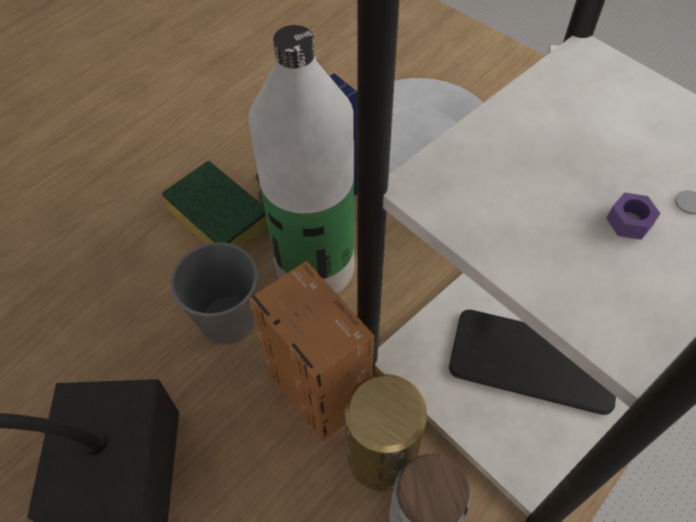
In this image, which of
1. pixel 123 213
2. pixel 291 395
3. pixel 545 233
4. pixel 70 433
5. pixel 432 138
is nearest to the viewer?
pixel 545 233

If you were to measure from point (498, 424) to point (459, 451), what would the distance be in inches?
1.76

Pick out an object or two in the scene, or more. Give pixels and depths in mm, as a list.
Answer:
- can (383,429): 527 mm
- cup (217,290): 719 mm
- bottle (305,161): 545 mm
- phone (522,364): 665 mm

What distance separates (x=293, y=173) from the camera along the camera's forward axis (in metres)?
0.558

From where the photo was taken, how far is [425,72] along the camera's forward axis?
3.048ft

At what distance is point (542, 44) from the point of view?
211.9 cm

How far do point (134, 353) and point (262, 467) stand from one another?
185 mm

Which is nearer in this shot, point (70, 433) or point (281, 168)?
point (70, 433)

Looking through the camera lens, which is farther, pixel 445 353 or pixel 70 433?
pixel 445 353

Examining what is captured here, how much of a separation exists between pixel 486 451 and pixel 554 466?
6.2cm

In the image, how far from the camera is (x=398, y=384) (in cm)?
54.8

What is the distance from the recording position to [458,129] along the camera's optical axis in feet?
1.581

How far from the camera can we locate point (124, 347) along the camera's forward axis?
704 millimetres

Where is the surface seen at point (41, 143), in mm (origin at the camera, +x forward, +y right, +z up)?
(864, -395, 152)

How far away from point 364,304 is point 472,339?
0.163m

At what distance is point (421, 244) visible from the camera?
2.529 feet

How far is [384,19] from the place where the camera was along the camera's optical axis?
1.083ft

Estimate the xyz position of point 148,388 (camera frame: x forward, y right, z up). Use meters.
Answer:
(0.587, -0.174, -0.111)
